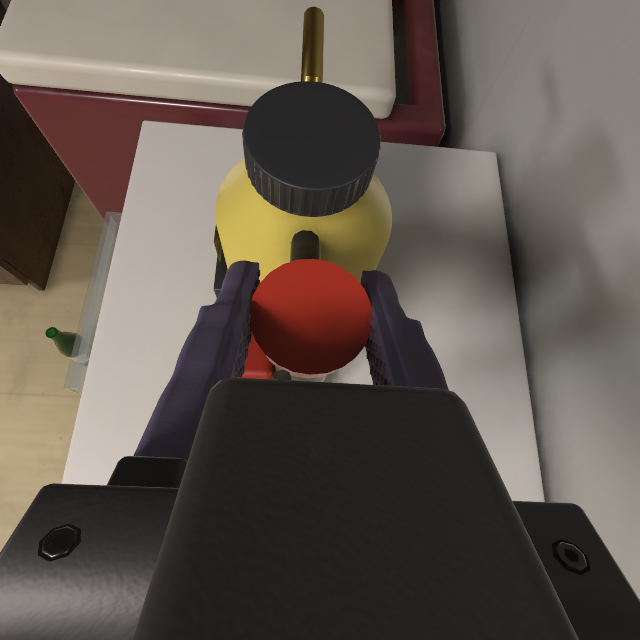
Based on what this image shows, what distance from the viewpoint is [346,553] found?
1.29 inches

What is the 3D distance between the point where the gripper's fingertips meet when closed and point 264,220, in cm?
7.5

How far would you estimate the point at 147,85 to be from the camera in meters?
0.509

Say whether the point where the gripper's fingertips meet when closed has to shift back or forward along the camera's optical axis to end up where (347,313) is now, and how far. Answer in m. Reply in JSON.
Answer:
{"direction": "back", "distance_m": 0.030}

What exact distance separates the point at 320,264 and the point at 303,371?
37 millimetres

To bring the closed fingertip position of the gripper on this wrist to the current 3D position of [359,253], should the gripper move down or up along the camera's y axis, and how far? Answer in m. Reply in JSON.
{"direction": "up", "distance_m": 0.024}

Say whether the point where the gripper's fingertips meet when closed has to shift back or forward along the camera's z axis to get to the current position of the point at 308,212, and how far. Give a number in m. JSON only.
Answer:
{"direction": "forward", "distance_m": 0.041}

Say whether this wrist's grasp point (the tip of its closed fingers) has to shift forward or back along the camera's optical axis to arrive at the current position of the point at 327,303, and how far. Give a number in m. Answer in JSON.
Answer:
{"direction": "back", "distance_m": 0.030}

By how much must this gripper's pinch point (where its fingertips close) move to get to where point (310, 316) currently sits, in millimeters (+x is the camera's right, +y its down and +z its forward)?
(1, 13, -32)

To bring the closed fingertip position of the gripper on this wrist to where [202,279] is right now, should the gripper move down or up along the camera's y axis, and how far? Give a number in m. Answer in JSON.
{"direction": "up", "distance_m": 0.024}

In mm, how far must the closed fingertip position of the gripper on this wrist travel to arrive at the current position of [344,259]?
76

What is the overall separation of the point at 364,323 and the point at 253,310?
3.6 cm

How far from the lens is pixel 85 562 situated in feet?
0.168

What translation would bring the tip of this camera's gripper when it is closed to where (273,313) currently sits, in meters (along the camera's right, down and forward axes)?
(-0.011, 0.012, -0.032)

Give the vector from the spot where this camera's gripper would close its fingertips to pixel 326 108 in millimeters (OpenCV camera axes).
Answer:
(7, -90, 40)

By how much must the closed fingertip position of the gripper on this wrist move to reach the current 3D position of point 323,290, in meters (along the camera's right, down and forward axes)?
(0.005, 0.004, -0.028)

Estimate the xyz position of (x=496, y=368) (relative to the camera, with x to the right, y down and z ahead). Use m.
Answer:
(0.162, 0.045, 0.388)

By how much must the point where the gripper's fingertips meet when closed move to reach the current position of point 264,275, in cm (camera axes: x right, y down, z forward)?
(-2.8, -1.2, 7.4)

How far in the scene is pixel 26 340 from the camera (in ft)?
4.024

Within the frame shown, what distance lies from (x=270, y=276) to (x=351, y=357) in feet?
0.124
